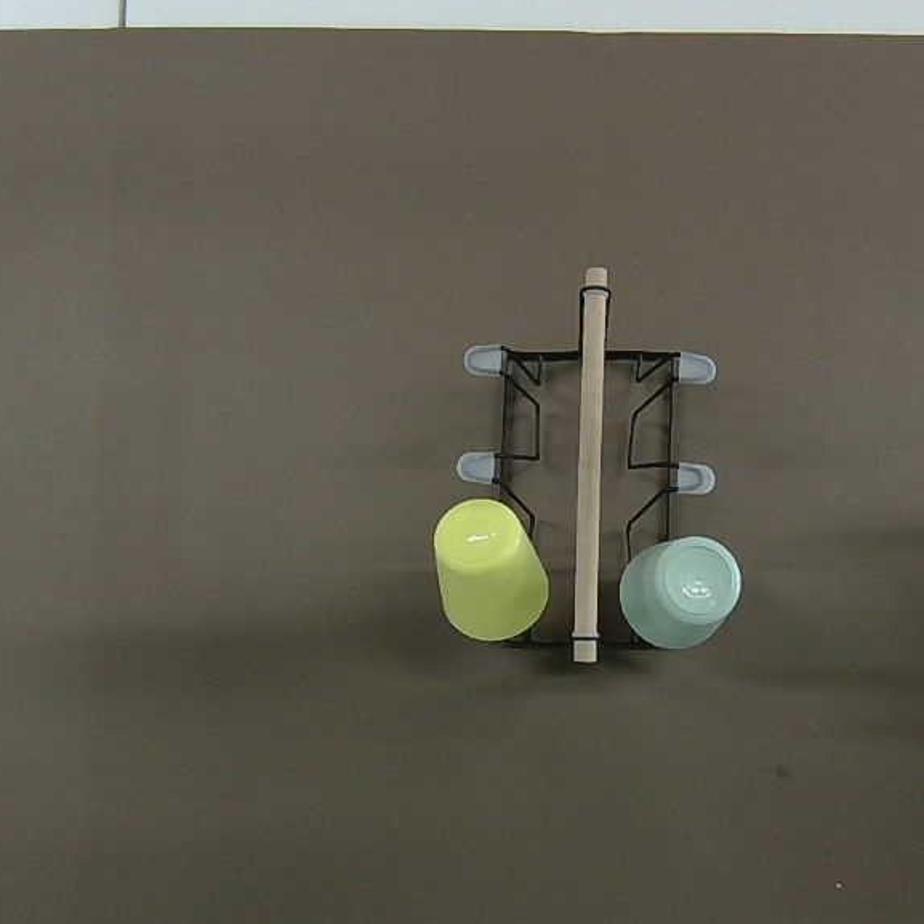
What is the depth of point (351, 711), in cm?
84.1
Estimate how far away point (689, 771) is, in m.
0.836
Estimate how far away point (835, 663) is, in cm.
84.5
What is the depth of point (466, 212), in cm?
88.5
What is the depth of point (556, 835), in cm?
83.0
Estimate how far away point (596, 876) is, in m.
0.823
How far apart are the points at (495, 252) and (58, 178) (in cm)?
35.8
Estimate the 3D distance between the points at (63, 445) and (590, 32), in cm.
53.5
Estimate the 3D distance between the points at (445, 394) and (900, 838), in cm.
48.8
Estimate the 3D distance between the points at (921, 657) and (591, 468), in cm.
33.6
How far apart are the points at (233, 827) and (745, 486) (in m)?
0.471
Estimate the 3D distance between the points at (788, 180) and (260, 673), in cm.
57.1
